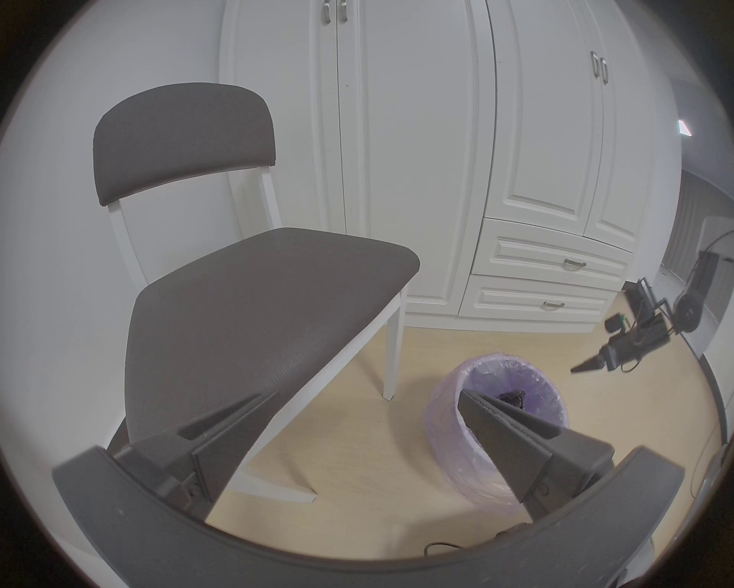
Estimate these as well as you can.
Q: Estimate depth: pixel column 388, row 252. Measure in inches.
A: Roughly 11.3 in.
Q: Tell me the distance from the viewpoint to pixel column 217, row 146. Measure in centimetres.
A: Roughly 27.2 cm.
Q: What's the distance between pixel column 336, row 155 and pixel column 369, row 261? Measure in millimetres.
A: Roughly 394 mm.
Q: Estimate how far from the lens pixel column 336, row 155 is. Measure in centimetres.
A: Roughly 46.3 cm.
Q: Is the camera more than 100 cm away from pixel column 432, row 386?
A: Nope.
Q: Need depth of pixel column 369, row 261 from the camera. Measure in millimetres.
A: Roughly 261 mm.
